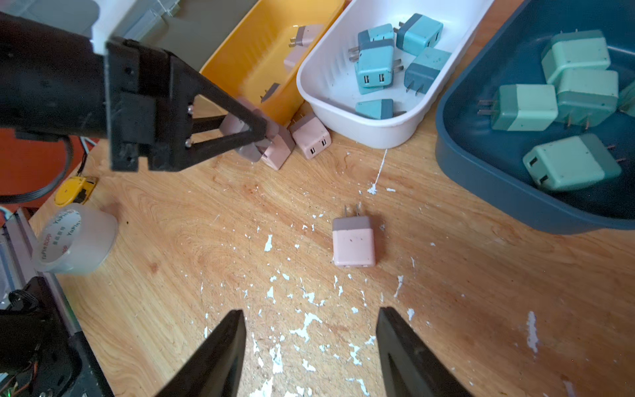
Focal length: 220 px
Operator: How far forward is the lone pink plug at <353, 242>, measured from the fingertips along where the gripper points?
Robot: 11.7 centimetres
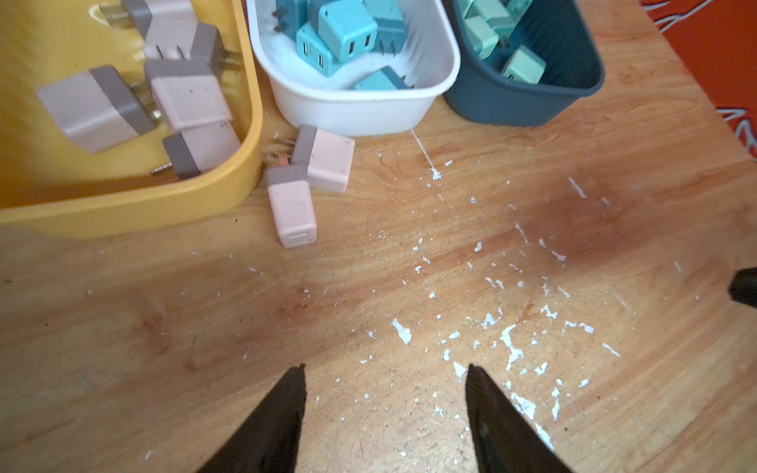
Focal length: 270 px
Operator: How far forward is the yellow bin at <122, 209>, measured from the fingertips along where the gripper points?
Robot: 6.5 centimetres
